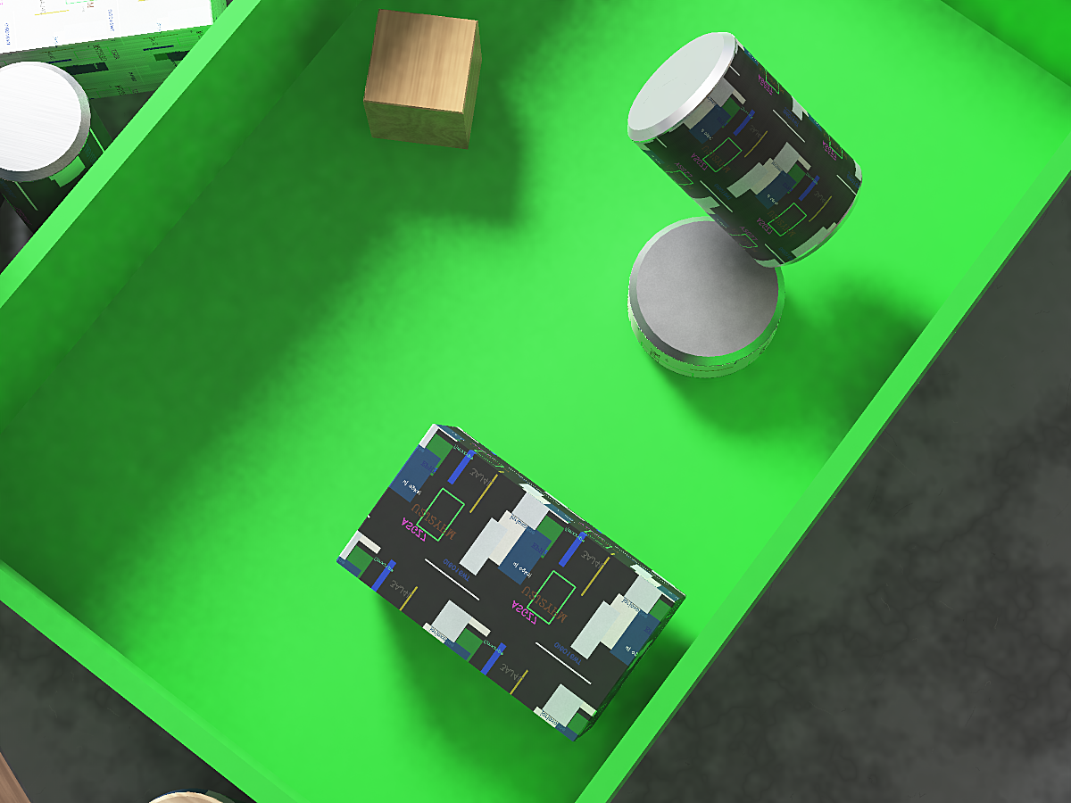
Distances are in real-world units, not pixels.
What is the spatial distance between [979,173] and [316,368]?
1.279ft

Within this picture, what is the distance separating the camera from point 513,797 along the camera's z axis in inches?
43.28

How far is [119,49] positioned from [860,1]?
1.388 ft

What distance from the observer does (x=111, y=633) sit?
3.686 feet

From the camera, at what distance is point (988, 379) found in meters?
1.153

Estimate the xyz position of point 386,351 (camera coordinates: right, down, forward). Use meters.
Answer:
(-0.083, -0.028, 1.159)

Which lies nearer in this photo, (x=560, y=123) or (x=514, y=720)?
(x=514, y=720)

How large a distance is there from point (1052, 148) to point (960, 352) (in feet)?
0.434

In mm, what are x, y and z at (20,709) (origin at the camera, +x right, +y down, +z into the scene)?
(-276, 166, 1117)

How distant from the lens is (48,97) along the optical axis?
1071 millimetres

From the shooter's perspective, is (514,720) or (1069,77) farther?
(1069,77)

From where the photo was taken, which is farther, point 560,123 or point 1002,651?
point 560,123

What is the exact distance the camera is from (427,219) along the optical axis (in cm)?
117.7

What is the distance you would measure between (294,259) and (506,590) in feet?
0.801

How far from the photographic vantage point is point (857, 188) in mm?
1082

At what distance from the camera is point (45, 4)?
113.3 centimetres

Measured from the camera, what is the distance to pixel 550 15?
1206mm

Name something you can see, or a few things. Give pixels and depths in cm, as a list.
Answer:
- can [745, 150]: 105.0 cm
- cube [423, 78]: 113.8 cm
